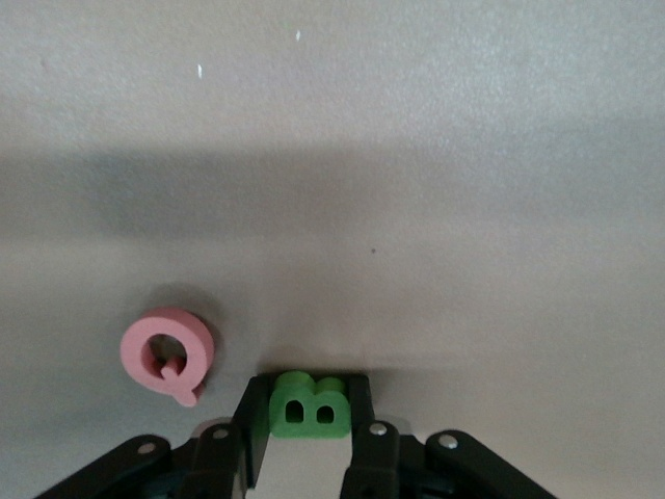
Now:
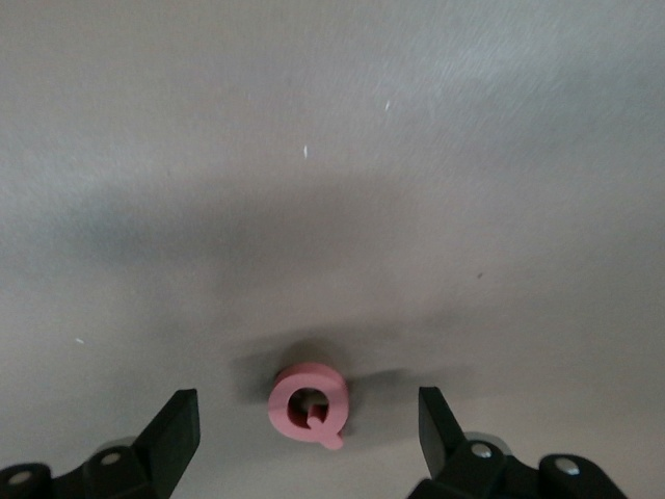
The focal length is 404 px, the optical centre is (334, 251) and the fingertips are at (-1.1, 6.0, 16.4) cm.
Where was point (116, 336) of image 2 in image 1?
out of view
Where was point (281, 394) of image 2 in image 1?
[136, 335]
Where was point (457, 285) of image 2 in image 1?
[347, 256]
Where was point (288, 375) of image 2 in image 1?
[147, 317]
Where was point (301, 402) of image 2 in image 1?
[161, 350]
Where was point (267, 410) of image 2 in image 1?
[120, 348]
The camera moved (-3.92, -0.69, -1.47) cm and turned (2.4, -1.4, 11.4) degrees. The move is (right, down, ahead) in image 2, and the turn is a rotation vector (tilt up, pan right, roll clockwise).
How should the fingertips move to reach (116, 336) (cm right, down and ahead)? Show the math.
Same point in image 1: out of view, so can't triangulate
Depth by eye ≈ 16.4 cm
Right of the camera ≈ -9.0 cm
Down from the camera ≈ 3.5 cm
From the fingertips = (right, down, depth) - fingertips = (-9.0, 3.5, 16.4) - (-1.1, 6.0, 16.4) = (-7.9, -2.5, 0.0) cm
Is that point where the fingertips would close? no
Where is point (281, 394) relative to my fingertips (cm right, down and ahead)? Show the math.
Same point in image 1: (136, 335)
Lens distortion: small
With the camera's turn undone = (136, 335) rotated by (-2.4, 1.4, -11.4) degrees = (168, 388)
Shift in x = 168 - 281 = -113 px
Pixels from centre = 168 - 334 = -166 px
Depth = (focal length · move right - pixels from centre · move ahead) / shift = (404 · (-3.92) - (-166) · (-1.47)) / (-113) = (-1583.68 - 244.02) / (-113) = -1827.7 / (-113) = 16.2 cm
Right of the camera = (x - centre x) · depth / focal length = (281 - 334) · 16.2 / 404 = -2.1 cm
Down from the camera = (y - centre y) · depth / focal length = (394 - 251) · 16.2 / 404 = 5.7 cm
From the fingertips = (right, down, depth) - fingertips = (-2.1, 5.7, 16.2) - (-1.1, 6.0, 16.4) = (-1.0, -0.3, -0.2) cm
Is that point where the fingertips would close? yes
